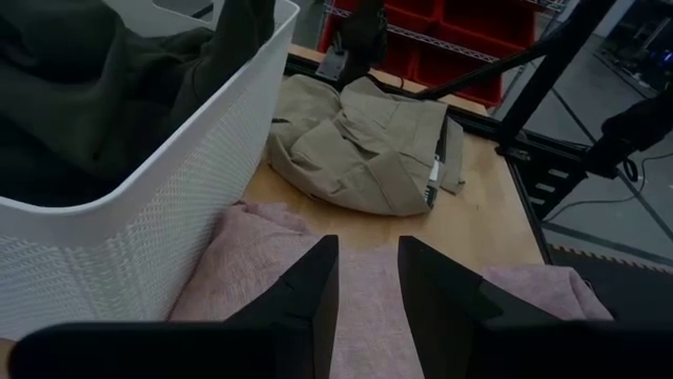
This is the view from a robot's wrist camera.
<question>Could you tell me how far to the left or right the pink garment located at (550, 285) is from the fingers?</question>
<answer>6.7 inches to the right or so.</answer>
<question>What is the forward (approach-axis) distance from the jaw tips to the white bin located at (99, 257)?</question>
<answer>Approximately 1.5 inches.</answer>
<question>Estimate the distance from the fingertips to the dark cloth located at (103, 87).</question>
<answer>Distance is 10.2 inches.</answer>
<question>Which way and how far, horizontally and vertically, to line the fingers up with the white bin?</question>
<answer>Needs 4.8 inches to the left and 1.0 inches down to point at the white bin.</answer>
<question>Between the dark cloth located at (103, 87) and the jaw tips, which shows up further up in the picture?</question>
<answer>The dark cloth located at (103, 87) is further up in the picture.</answer>
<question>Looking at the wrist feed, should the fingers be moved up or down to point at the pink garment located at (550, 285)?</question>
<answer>Down from the camera's view.</answer>
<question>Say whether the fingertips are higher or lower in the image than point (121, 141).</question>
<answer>The fingertips are lower in the image.</answer>
